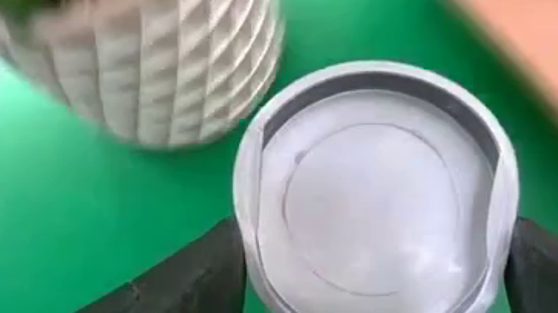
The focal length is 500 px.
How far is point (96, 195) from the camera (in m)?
0.28
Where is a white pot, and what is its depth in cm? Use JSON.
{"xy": [165, 42], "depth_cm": 20.4}
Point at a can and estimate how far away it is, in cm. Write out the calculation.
Location: (370, 227)
Edge pixels: (235, 210), (517, 210)
Size in the image = 517 - 235 = 282 px
True size: about 5.8 cm
Depth = focal length * true size / size in the image = 500 * 5.8 / 282 = 10.3 cm
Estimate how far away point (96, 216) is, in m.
0.27
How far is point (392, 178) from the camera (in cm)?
10.9
